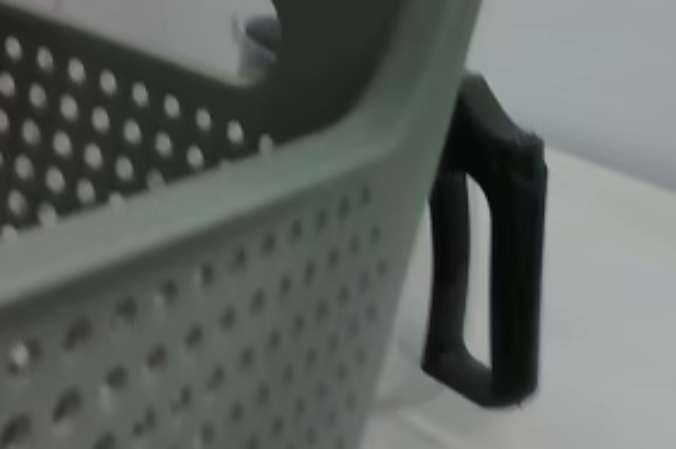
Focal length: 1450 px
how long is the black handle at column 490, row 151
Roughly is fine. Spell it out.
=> One hundred five millimetres.
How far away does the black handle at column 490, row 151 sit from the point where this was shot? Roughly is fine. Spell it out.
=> Four hundred seventy-two millimetres.
